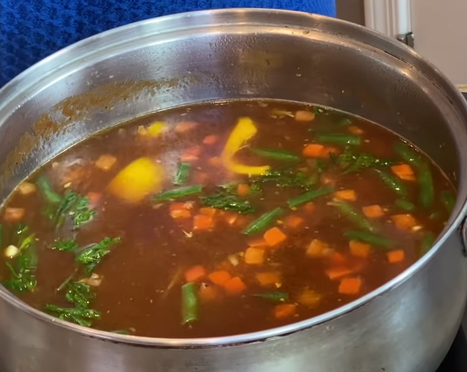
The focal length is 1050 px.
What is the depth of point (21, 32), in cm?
68.9
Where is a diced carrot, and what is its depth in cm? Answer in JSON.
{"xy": [338, 272], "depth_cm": 57.4}
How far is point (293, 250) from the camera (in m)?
0.59
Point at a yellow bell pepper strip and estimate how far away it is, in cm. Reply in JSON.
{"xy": [236, 144], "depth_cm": 68.7}
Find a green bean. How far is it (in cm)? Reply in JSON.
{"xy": [178, 193], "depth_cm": 64.8}
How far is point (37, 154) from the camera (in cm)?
68.5
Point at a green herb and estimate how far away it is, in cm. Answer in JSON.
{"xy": [73, 314], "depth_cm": 56.7}
